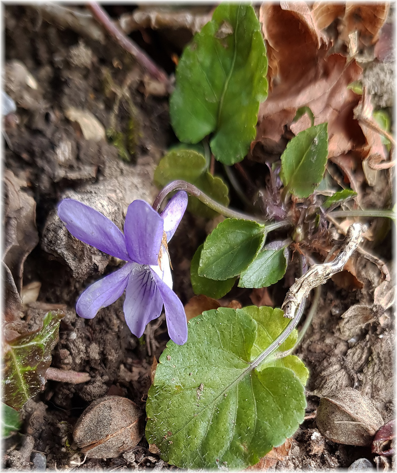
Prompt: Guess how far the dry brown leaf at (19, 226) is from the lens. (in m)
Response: approximately 0.081 metres

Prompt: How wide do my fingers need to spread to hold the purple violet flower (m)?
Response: approximately 0.017 metres

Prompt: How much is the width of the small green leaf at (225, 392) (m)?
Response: approximately 0.019 metres

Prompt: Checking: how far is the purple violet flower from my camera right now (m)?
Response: approximately 0.072 metres

